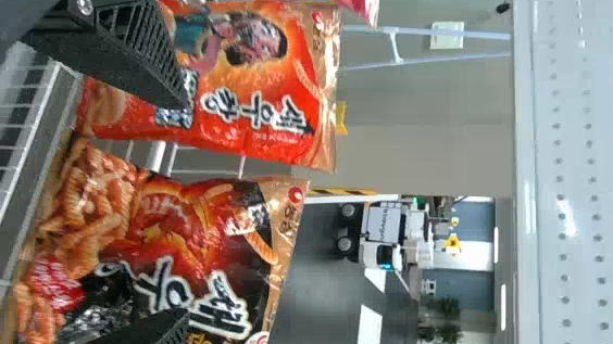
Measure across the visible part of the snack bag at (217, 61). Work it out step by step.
True span ≈ 13.4 cm
Edges: (205, 147), (227, 1)
Span in pixels = sqrt((227 - 205)^2 + (147 - 1)^2) = 148 px
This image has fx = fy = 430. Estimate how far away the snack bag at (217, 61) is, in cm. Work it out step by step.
Distance from the camera = focal length * true span / span in pixels = 430 * 13.4 / 148 = 38.9 cm
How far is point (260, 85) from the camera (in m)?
0.370
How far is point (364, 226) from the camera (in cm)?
422.6
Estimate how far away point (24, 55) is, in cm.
30.1
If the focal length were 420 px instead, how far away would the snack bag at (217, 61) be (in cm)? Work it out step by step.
Distance from the camera = focal length * true span / span in pixels = 420 * 13.4 / 148 = 38.0 cm
